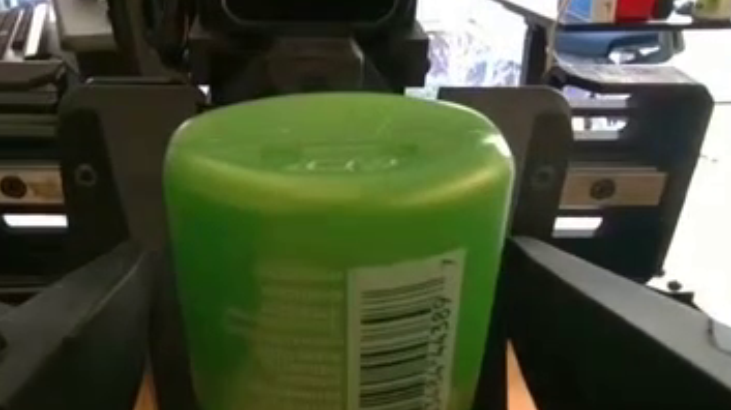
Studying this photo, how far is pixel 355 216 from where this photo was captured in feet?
0.213

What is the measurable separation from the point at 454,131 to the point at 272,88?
9.6 centimetres

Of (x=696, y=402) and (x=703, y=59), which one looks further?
(x=703, y=59)

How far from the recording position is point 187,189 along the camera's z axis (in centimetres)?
6.9

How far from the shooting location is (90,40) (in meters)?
0.755

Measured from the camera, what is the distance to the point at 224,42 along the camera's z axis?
16.2cm

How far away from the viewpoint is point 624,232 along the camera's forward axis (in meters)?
0.181

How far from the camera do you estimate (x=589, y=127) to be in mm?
168

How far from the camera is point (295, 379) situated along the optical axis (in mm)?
74

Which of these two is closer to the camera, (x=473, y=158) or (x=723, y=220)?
(x=473, y=158)

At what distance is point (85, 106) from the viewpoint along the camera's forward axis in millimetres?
131

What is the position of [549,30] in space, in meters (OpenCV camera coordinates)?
(0.583, -0.565, 2.201)

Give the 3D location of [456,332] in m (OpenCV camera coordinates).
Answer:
(0.010, 0.014, 0.076)

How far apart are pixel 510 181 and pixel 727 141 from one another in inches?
152.34

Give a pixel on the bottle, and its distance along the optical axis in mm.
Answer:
(338, 290), 69 mm

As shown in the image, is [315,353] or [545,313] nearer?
[315,353]

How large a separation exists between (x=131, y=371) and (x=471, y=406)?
0.045 meters
